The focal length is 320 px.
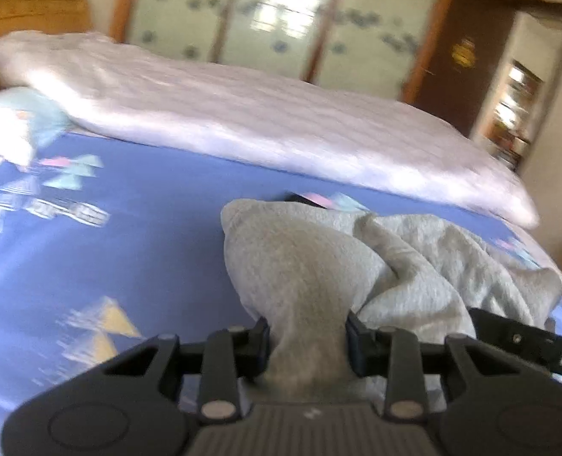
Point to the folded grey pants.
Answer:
(313, 264)

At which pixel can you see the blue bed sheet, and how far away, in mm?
(134, 212), 482 mm

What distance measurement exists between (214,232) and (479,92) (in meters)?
2.747

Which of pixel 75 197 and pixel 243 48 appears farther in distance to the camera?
pixel 243 48

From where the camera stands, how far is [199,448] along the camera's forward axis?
0.047 meters

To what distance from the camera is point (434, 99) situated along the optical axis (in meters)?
2.181

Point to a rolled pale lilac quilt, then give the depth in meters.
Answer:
[262, 119], 0.815 meters

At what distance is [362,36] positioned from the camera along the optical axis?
1.766 meters

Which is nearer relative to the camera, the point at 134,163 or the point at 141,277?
the point at 141,277

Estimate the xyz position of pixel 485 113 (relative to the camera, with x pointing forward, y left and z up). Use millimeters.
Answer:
(2308, -1813, 1065)

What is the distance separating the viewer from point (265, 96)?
3.315ft

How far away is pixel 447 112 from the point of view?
2255mm

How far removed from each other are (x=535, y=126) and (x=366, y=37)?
136.6cm

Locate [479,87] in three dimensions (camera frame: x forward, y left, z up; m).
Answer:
(2.158, -1.671, 1.247)

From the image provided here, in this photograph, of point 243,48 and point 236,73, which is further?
point 243,48

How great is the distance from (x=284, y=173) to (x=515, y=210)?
2.589 ft

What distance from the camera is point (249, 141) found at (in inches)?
28.10

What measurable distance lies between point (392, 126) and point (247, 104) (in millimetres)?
499

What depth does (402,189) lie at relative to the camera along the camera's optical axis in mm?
786

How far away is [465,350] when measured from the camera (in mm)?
75
